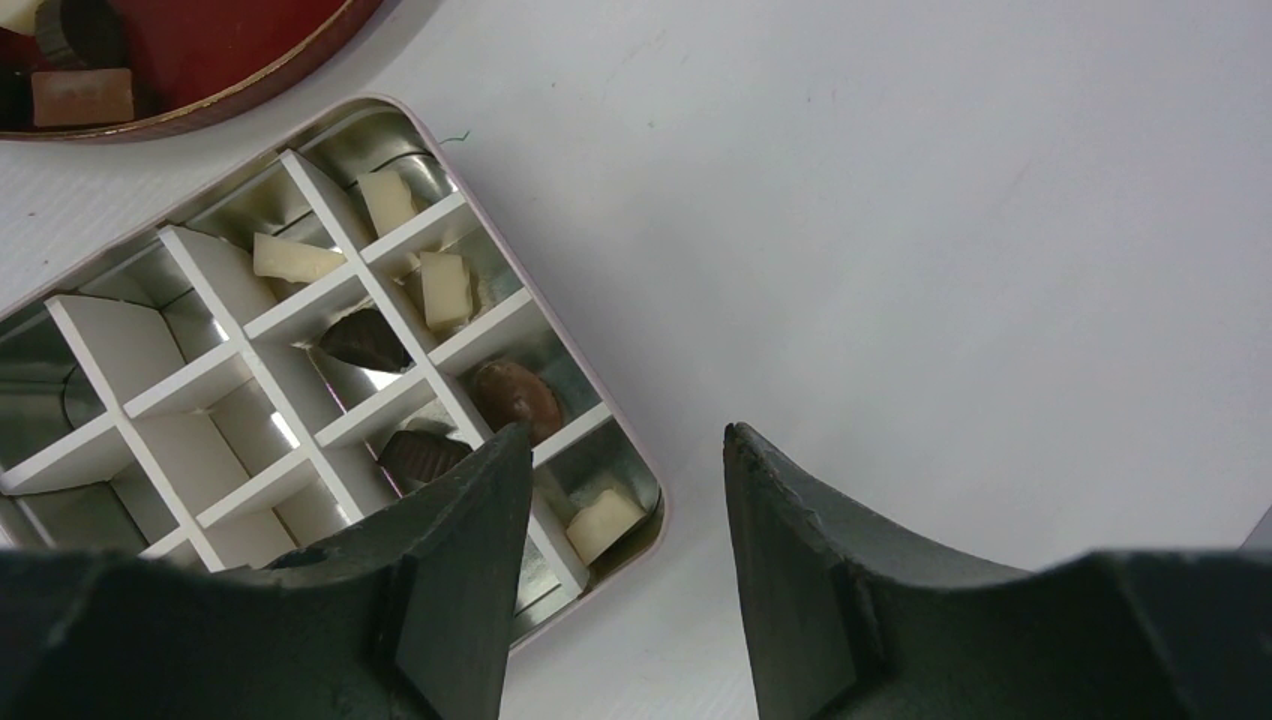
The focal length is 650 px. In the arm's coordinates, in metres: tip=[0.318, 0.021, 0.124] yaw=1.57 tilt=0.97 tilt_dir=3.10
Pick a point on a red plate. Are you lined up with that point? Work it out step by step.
Red plate: pixel (222, 53)
Spot straight below the gripper: (616, 429)
Gap right in the picture ≈ -0.162 m
Gap up in the picture ≈ 0.153 m
Picture right, in the arm's axes = (cos(yaw), sin(yaw)) = (cos(1.57), sin(1.57)) = (0.001, 1.000)
Picture up, in the arm's axes = (-sin(yaw), cos(yaw)) = (-1.000, 0.001)
Move = gap right × picture right + gap up × picture up = -0.162 × (0.001, 1.000) + 0.153 × (-1.000, 0.001) = (-0.153, -0.162) m
Target = tip + move = (0.318, 0.021) + (-0.153, -0.162) = (0.165, -0.141) m
Distance to move = √((-0.153)² + (-0.162)²) = 0.223 m
Lined up (within 0.02 m)? 0.223 ≥ 0.02, so no
